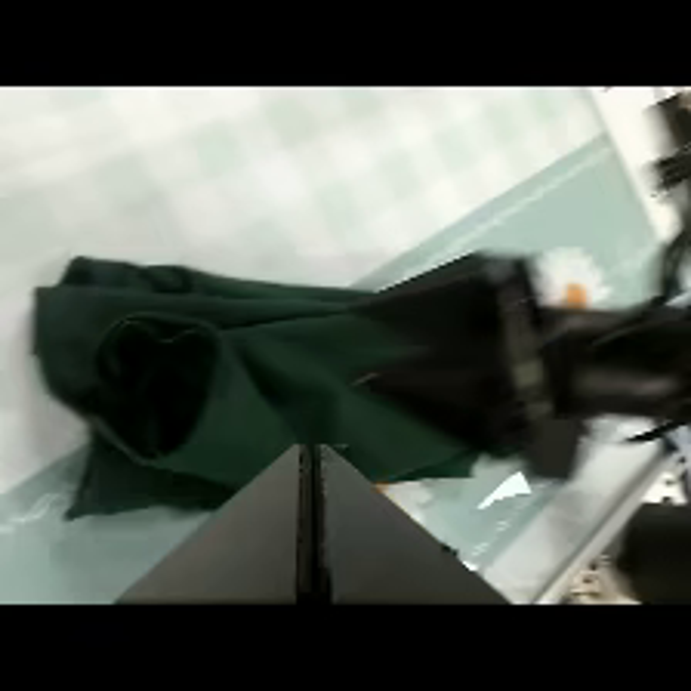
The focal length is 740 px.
Is the spot at pixel (168, 109) more than 38 cm from where the picture was taken? Return a boolean.
true

From the camera's point of view, is the spot at pixel (276, 205) or the spot at pixel (547, 282) farther away?
the spot at pixel (547, 282)

i need the depth for the spot at pixel (488, 476)
64.1 cm, roughly.

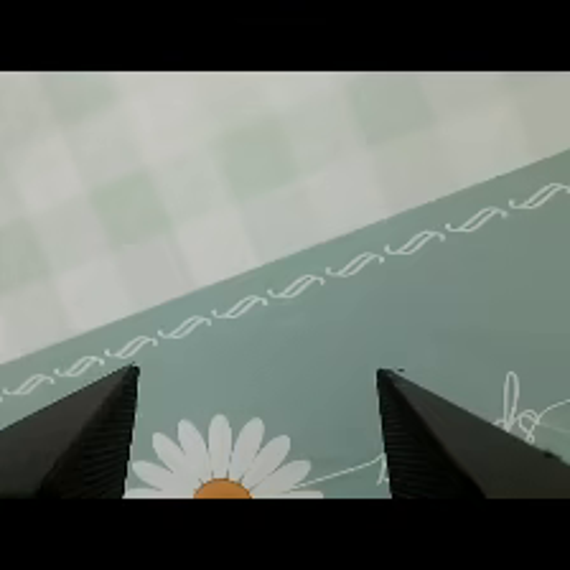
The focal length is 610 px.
Is the spot at pixel (441, 225) more than 16 cm from where the picture was taken? Return a boolean.
true

i need the depth for the spot at pixel (174, 349)
36.2 cm, roughly.

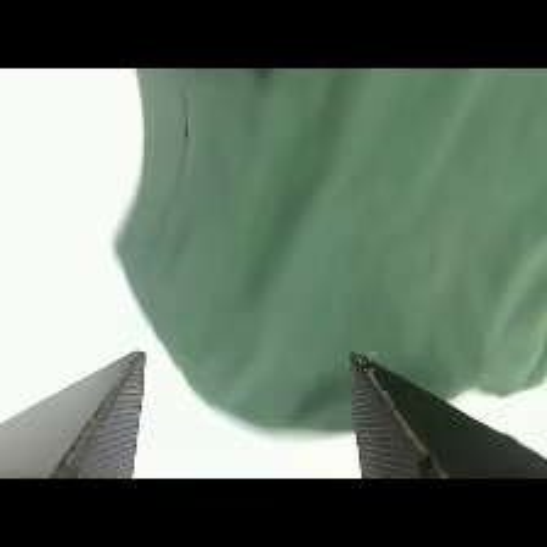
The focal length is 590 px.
Is the spot at pixel (30, 279) more than 20 cm from where the picture was taken? Return a boolean.
true

i need the depth for the spot at pixel (250, 445)
42.4 cm, roughly.

